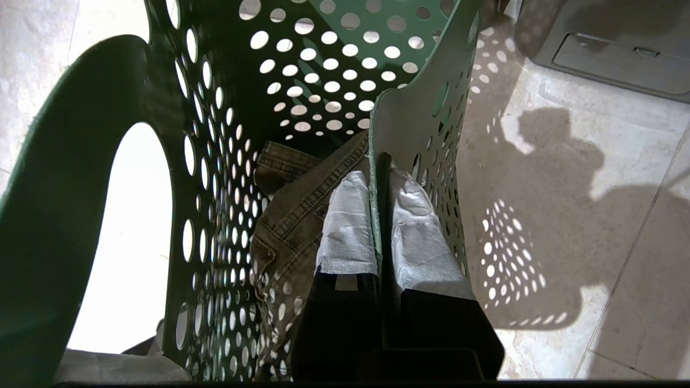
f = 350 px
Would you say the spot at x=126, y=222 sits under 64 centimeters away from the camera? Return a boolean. false
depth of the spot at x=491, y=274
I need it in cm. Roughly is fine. 59 centimeters
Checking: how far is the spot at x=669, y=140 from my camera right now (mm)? 487 millimeters
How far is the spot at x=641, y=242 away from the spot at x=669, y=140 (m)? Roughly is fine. 0.15 meters
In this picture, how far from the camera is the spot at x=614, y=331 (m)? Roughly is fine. 0.52 meters
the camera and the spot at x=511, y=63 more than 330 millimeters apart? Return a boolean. true
